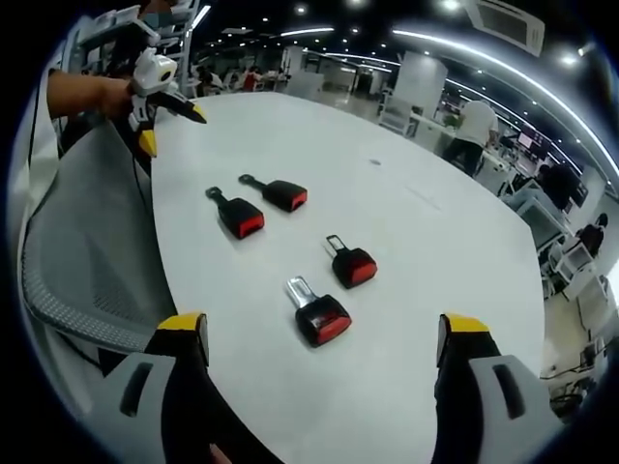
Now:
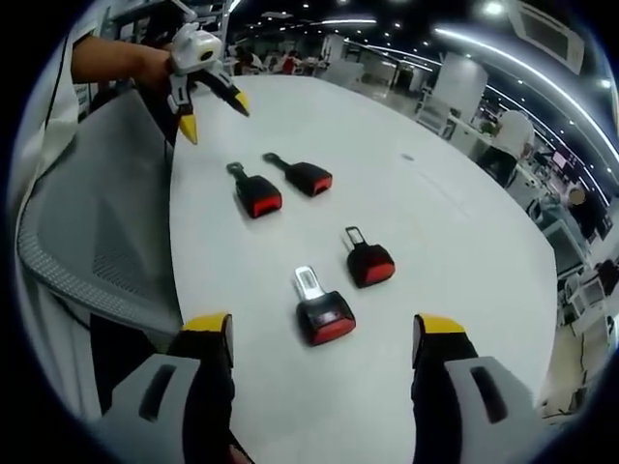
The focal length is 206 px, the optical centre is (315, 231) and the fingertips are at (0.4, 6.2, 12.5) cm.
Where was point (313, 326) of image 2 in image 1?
[314, 328]
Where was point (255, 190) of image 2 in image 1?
[238, 213]
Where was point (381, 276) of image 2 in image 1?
[366, 276]
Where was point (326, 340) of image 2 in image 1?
[327, 340]
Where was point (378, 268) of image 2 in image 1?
[362, 269]
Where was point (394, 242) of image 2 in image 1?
[373, 245]
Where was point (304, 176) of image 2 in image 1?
[280, 193]
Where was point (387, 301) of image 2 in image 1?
[375, 297]
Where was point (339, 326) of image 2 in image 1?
[337, 325]
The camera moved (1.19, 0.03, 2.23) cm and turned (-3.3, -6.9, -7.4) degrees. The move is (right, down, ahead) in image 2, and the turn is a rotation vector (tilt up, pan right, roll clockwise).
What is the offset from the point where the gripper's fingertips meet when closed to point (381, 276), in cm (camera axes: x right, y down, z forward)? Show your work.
Match in image 1: (366, 276)
Lens distortion: small
Without the rotation = (366, 276) rotated by (3.3, 6.9, 7.4) degrees = (387, 273)
Shift in x = 387 − 381 = 6 px, too small to triangulate
Estimated depth ≈ 24.9 cm
Right of the camera ≈ 8.4 cm
Down from the camera ≈ 5.8 cm
From the fingertips = (right, down, depth) − fingertips = (8.4, 5.8, 24.9) − (0.4, 6.2, 12.5) = (8.0, -0.4, 12.4) cm
Would closing now pinch that exact spot? no
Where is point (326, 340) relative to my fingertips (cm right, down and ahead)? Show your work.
Match in image 1: (327, 340)
Lens distortion: too large to triangulate
Estimated depth ≈ 18.8 cm
Right of the camera ≈ 1.1 cm
Down from the camera ≈ 11.1 cm
From the fingertips = (right, down, depth) − fingertips = (1.1, 11.1, 18.8) − (0.4, 6.2, 12.5) = (0.7, 4.9, 6.3) cm
Would closing now pinch that exact spot? no
